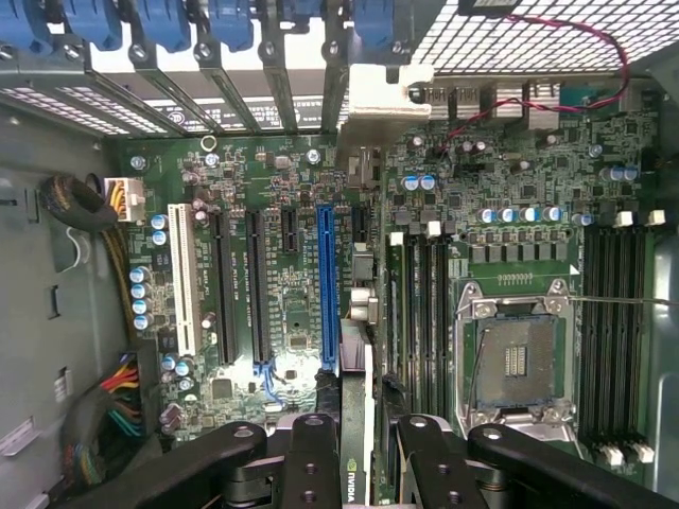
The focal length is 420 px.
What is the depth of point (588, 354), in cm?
26.0
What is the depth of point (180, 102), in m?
0.174
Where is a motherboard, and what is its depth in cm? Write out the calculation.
Pixel: (460, 257)
Edges: (136, 327), (648, 290)
Size in the image = sqrt((648 - 136)^2 + (327 - 290)^2) = 513 px
Actual size: about 31.2 cm
Distance = focal length * actual size / size in the image = 420 * 31.2 / 513 = 25.5 cm
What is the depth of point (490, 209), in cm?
24.2
